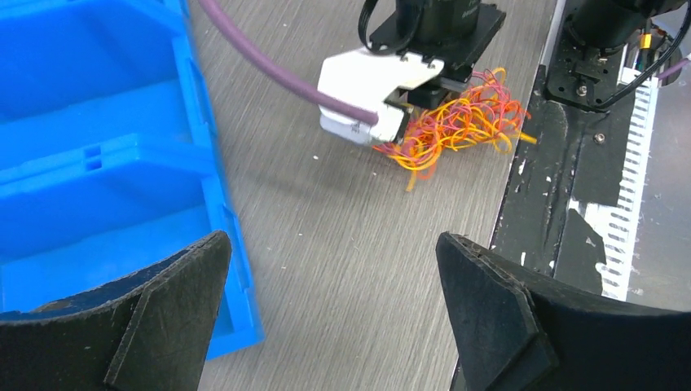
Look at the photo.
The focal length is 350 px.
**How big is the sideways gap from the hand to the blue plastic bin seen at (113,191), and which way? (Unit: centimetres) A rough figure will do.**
18 to the left

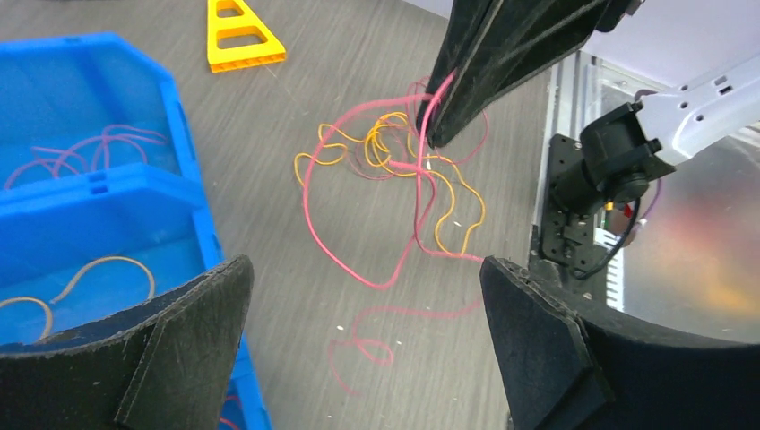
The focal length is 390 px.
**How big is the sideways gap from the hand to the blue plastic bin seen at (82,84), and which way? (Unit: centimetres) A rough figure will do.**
28 to the left

